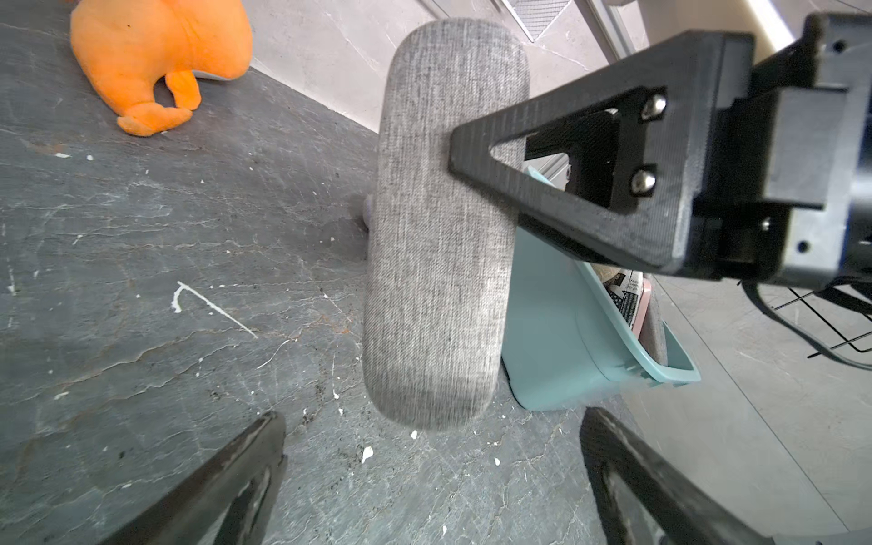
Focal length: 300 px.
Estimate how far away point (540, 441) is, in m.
0.400
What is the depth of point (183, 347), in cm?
21.5
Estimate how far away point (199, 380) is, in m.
0.211
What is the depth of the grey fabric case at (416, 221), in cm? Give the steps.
Actual size ≈ 6.0 cm
Endpoints: (364, 216), (515, 231)
Apparent size = √((515 − 364)² + (231 − 216)²) = 152 px
Distance from the camera = focal length × actual size ÷ apparent size = 300 × 6.0 ÷ 152 = 11.8 cm
